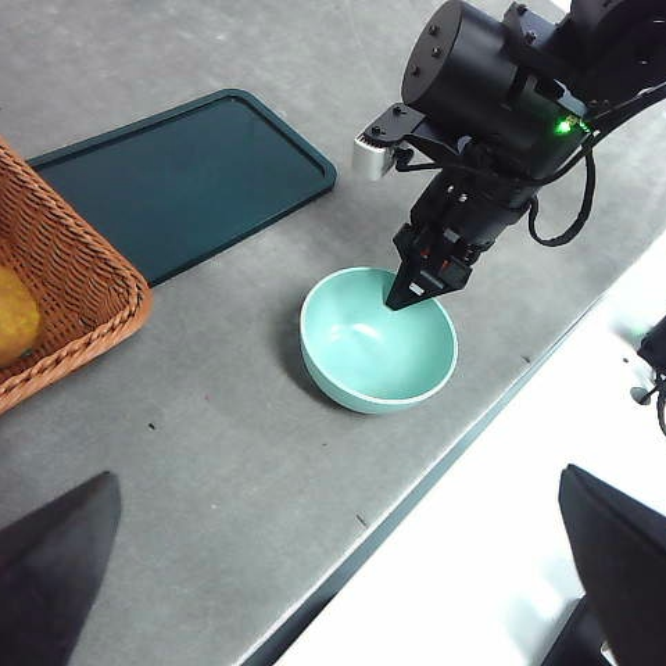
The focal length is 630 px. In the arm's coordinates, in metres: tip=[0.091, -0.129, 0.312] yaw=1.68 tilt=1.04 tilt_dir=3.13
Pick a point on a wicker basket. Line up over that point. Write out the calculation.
Wicker basket: pixel (70, 278)
Spot straight below the gripper: below the image
Offset right in the image ≈ -0.150 m
Offset up in the image ≈ 0.259 m
Image right, in the arm's axes = (cos(yaw), sin(yaw)) = (cos(1.68), sin(1.68)) = (-0.109, 0.994)
Image up, in the arm's axes = (-sin(yaw), cos(yaw)) = (-0.994, -0.109)
Move = offset right × image right + offset up × image up = -0.150 × (-0.109, 0.994) + 0.259 × (-0.994, -0.109) = (-0.241, -0.177) m
Goal = tip + move = (0.091, -0.129) + (-0.241, -0.177) = (-0.150, -0.306) m
Distance to move = √((-0.241)² + (-0.177)²) = 0.299 m
Lined up to begin with (within 0.02 m)? 0.299 ≥ 0.02, so no
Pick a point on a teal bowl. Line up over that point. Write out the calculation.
Teal bowl: pixel (376, 340)
Spot straight below the gripper: below the image
Offset right in the image ≈ 0.083 m
Offset up in the image ≈ 0.263 m
Image right, in the arm's axes = (cos(yaw), sin(yaw)) = (cos(1.68), sin(1.68)) = (-0.109, 0.994)
Image up, in the arm's axes = (-sin(yaw), cos(yaw)) = (-0.994, -0.109)
Move = offset right × image right + offset up × image up = 0.083 × (-0.109, 0.994) + 0.263 × (-0.994, -0.109) = (-0.270, 0.054) m
Goal = tip + move = (0.091, -0.129) + (-0.270, 0.054) = (-0.179, -0.075) m
Distance to move = √((-0.270)² + 0.054²) = 0.275 m
Lined up to begin with (within 0.02 m)? 0.275 ≥ 0.02, so no
